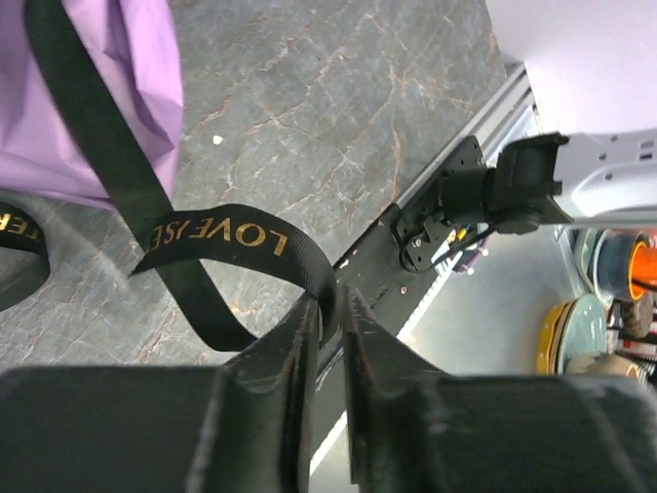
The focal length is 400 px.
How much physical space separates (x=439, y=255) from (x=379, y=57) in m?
0.232

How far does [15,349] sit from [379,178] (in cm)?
32.7

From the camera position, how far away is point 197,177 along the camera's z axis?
293mm

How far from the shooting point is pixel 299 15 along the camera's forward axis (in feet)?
1.139

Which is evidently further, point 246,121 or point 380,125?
point 380,125

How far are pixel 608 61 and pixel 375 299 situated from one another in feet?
1.602

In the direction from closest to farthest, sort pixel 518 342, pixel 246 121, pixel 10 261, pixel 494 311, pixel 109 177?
1. pixel 109 177
2. pixel 10 261
3. pixel 246 121
4. pixel 494 311
5. pixel 518 342

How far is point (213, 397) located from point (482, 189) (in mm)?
430

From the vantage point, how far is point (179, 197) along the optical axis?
0.284m

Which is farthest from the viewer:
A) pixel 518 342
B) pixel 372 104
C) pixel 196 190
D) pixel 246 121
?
pixel 518 342

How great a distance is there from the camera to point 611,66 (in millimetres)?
562

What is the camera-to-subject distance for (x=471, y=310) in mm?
543

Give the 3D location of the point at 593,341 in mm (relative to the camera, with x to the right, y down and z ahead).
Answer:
(475, 170, 729)

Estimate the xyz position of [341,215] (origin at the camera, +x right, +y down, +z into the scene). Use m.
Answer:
(0.007, -0.032, 0.386)

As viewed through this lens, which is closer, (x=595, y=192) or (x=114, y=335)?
(x=114, y=335)

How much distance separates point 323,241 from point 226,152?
0.119 meters

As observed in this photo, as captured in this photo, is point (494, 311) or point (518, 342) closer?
point (494, 311)

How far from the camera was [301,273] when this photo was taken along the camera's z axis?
14.1 centimetres

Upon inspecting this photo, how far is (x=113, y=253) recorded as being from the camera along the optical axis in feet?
0.846

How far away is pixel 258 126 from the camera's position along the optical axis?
32.4 centimetres

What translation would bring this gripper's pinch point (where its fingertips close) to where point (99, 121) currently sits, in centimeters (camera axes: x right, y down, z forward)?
(-10.9, -7.8, 3.9)

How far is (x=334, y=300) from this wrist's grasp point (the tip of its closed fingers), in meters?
0.002

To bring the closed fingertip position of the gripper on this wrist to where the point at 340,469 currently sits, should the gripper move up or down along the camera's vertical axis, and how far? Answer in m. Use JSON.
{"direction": "down", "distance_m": 0.199}

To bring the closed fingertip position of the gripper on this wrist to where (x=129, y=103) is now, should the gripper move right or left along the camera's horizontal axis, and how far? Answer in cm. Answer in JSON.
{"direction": "left", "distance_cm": 10.6}

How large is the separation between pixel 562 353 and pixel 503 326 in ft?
0.430

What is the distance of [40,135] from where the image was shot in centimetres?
17.9

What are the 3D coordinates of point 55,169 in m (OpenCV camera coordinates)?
(-0.131, -0.037, 0.188)
